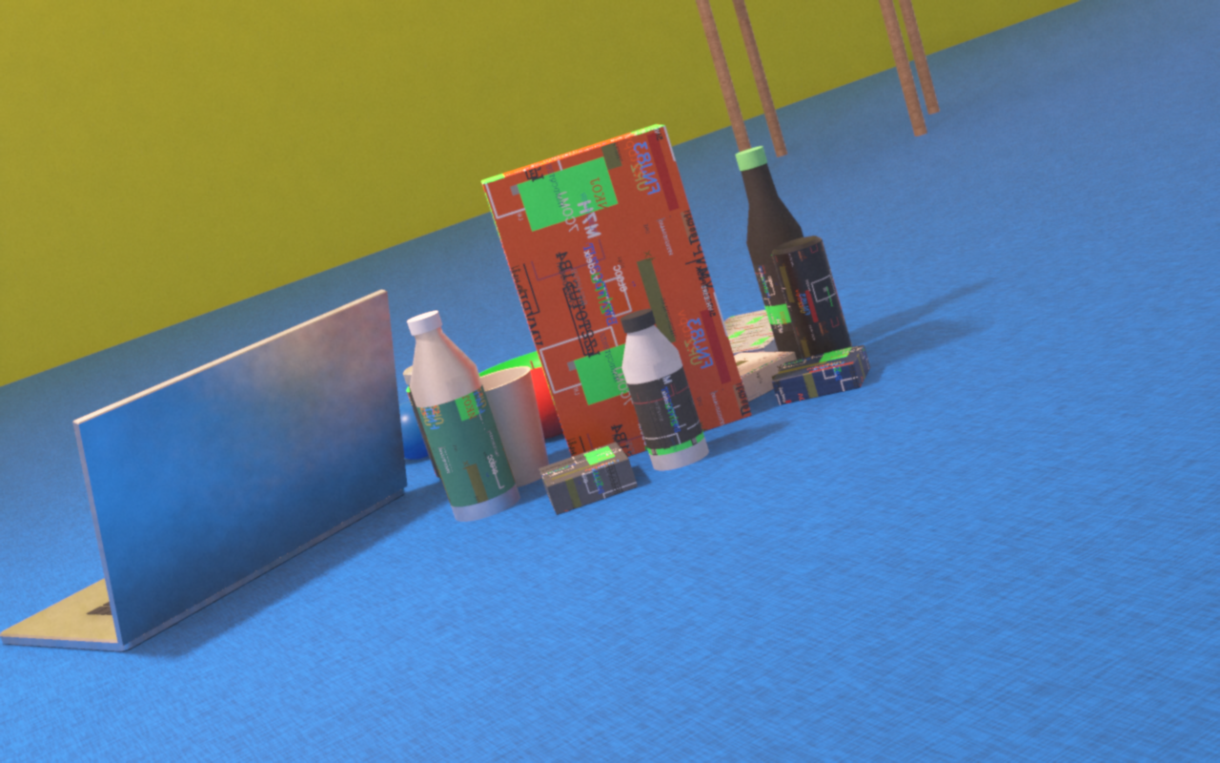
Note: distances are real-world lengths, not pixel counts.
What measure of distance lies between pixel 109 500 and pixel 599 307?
474 millimetres

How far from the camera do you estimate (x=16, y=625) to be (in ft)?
5.043

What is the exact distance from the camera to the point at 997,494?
3.548 ft

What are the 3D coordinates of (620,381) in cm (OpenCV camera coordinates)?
(1.0, 0.0, 147.1)

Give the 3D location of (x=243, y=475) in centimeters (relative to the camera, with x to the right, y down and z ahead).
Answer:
(-34.1, 8.7, 143.1)

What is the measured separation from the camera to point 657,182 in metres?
1.441

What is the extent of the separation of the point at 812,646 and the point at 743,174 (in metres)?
0.770

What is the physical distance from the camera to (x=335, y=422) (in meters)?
1.511

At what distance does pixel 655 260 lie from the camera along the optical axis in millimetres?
1454

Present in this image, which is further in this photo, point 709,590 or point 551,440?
point 551,440

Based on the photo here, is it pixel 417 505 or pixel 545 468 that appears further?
pixel 417 505

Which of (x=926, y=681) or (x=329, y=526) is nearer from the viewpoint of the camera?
(x=926, y=681)

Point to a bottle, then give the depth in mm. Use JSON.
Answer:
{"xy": [660, 395], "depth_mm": 1380}

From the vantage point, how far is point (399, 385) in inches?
89.58

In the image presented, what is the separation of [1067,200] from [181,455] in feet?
4.116

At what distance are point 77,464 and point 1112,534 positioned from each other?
1936 millimetres

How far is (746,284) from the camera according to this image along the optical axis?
219.9 centimetres

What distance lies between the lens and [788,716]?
849 millimetres
